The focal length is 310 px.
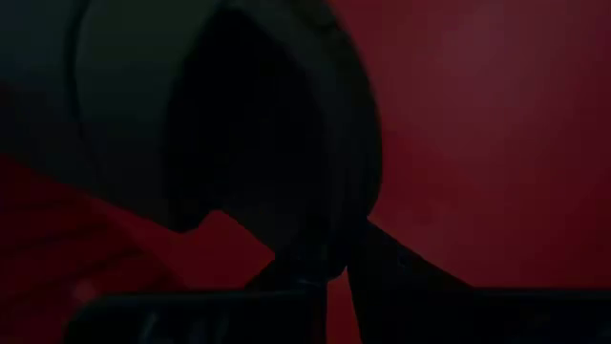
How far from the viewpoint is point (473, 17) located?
172 mm

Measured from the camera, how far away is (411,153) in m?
0.184

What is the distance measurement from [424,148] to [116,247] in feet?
0.660

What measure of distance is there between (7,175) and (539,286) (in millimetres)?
318

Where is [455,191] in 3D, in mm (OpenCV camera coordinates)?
(87, 10, 182)

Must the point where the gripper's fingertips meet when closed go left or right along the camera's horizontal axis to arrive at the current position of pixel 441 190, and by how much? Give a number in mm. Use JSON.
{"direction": "right", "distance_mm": 69}

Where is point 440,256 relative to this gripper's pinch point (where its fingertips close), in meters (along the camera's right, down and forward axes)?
(0.069, 0.030, 0.074)

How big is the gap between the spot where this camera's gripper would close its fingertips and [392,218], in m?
0.088

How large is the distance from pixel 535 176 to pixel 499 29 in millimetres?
84

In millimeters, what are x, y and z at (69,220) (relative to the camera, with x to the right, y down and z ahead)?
(-147, 28, 189)

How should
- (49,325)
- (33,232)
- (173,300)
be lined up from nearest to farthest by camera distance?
(173,300) < (49,325) < (33,232)

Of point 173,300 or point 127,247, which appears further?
point 127,247

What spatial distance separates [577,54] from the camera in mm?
164

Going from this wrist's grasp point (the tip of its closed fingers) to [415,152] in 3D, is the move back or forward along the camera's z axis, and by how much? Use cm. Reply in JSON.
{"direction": "forward", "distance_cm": 7.4}

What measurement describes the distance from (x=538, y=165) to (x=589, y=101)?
4.1 cm

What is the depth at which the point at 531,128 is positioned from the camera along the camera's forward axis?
0.561ft

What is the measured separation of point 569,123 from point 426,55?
0.280 feet

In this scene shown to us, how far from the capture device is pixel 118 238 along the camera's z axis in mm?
202

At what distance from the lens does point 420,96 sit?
0.180m

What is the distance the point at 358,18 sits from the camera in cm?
18.3

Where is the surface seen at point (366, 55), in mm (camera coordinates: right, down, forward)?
(34, -70, 182)

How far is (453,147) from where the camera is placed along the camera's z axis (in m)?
0.181

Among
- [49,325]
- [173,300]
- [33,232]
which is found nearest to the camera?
[173,300]

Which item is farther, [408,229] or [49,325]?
[408,229]

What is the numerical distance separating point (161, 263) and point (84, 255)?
48 millimetres

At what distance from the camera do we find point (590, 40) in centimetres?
16.2

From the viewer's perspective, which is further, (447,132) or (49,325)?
(447,132)
